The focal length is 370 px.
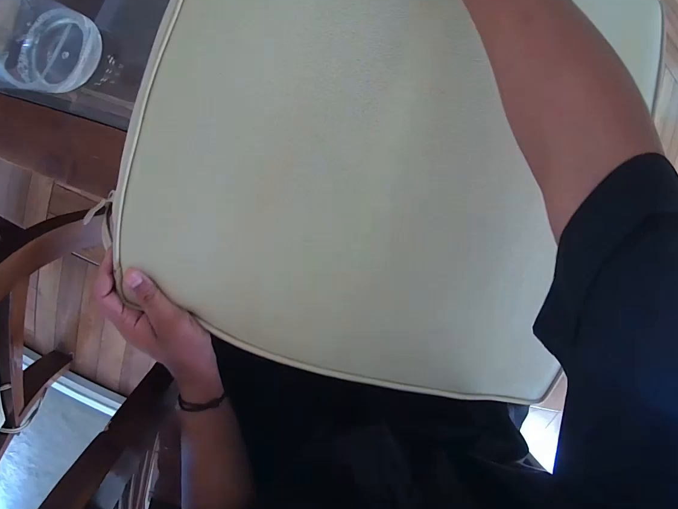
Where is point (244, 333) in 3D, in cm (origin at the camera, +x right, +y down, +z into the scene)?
(-7.9, 6.6, 30.1)

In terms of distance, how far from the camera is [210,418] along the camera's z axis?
314 millimetres

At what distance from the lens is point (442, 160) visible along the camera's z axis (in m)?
0.264

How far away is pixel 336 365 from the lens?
314 millimetres

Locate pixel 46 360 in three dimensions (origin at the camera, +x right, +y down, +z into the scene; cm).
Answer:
(-84.3, 30.9, 79.9)

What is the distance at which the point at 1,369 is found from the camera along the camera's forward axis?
0.457 metres

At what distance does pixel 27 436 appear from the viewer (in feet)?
3.322

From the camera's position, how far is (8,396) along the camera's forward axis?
48.5 cm

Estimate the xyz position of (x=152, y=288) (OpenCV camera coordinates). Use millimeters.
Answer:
(-150, 27, 274)

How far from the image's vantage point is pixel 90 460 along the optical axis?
0.791 feet

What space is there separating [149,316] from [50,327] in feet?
3.171

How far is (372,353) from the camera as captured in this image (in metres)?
0.311

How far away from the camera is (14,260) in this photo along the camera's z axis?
40.6 cm
